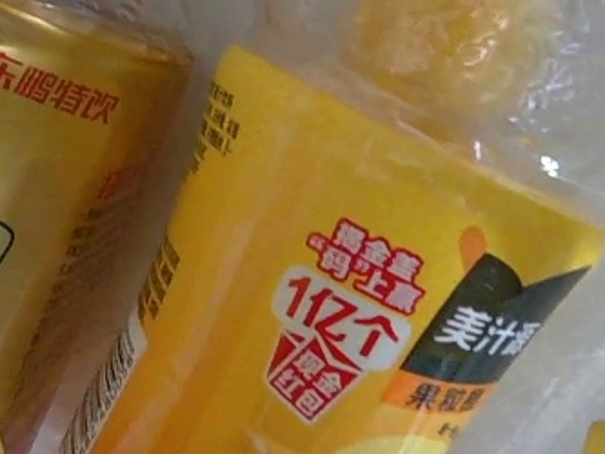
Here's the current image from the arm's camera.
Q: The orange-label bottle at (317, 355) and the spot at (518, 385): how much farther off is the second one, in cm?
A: Approximately 6.1 centimetres.
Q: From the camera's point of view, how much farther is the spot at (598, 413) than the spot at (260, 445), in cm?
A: Approximately 5.6 centimetres.
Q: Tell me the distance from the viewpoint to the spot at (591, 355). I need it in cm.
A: Approximately 14.5 centimetres.
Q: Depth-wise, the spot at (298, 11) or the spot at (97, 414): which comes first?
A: The spot at (97, 414).
